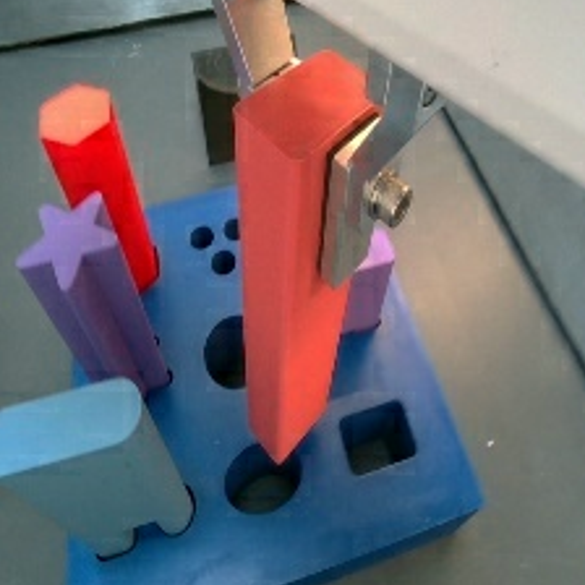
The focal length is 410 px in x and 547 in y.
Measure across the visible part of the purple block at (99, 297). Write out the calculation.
Physical size ≈ 4.2 cm
Edge pixels: (51, 316), (133, 284)
Size in the image = sqrt((133 - 51)^2 + (316 - 284)^2) = 88 px
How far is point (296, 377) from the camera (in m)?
0.18
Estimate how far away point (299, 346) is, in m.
0.17
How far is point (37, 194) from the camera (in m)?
0.41
